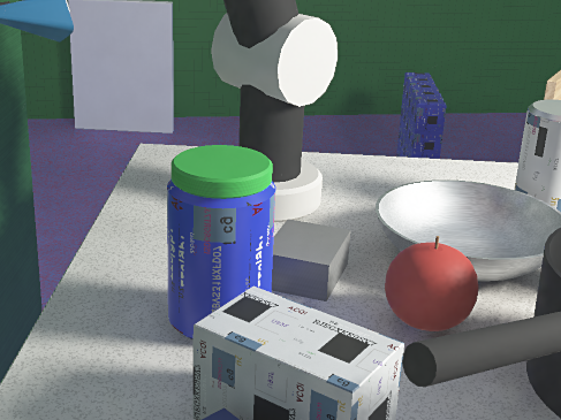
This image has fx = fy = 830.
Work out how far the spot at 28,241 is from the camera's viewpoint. 1.063 m
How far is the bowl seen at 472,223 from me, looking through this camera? 0.820 m
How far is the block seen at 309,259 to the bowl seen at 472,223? 0.214 m
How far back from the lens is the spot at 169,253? 0.613 m
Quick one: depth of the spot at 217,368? 0.515 m
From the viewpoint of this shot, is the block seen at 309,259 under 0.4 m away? No
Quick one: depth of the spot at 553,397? 0.568 m
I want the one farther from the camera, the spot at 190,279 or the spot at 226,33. The spot at 226,33
